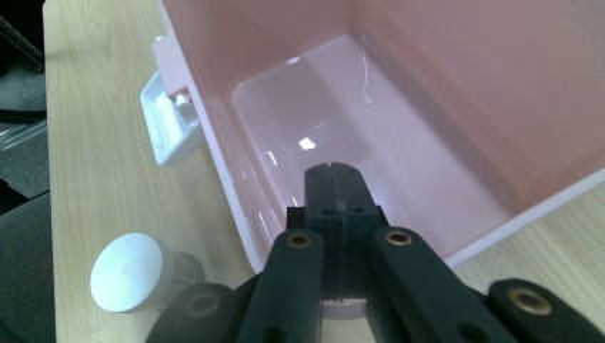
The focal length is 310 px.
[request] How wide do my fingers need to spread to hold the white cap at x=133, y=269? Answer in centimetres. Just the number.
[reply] 4.2
